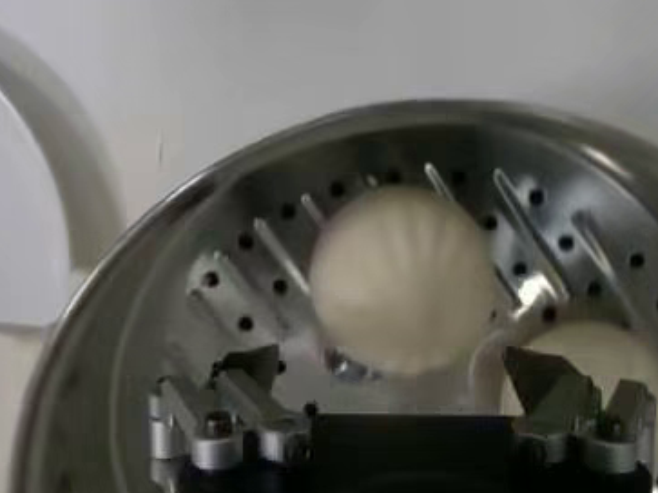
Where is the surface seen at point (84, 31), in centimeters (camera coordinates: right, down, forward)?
(-15.7, -13.8, 38.4)

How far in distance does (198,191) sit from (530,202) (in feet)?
0.48

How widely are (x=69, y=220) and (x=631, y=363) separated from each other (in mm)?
352

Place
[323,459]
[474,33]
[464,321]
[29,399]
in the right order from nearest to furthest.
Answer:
[323,459]
[29,399]
[464,321]
[474,33]

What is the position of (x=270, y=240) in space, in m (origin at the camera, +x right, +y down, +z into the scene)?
(-0.025, -0.003, 0.264)

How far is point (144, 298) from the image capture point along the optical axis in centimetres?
26.6

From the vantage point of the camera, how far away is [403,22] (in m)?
0.38

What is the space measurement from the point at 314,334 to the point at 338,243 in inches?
2.38

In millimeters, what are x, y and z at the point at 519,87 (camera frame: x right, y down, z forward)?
(127, -106, 384)

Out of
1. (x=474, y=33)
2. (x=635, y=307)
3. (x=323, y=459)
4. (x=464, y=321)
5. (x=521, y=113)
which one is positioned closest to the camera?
(x=323, y=459)

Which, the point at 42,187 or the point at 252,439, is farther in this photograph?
the point at 42,187

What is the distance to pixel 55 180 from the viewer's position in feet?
1.26

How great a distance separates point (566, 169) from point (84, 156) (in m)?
0.31

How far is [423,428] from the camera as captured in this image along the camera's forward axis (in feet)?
0.53

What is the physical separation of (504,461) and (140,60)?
0.34 m

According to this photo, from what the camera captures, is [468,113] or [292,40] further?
[292,40]

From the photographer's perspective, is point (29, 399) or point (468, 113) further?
point (29, 399)

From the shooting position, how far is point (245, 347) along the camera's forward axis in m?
0.28

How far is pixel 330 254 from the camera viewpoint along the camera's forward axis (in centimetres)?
23.1

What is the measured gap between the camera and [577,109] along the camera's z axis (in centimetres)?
38.7

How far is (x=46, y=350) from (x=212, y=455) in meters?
0.08

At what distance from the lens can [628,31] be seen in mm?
375

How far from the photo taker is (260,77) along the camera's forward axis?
1.270ft
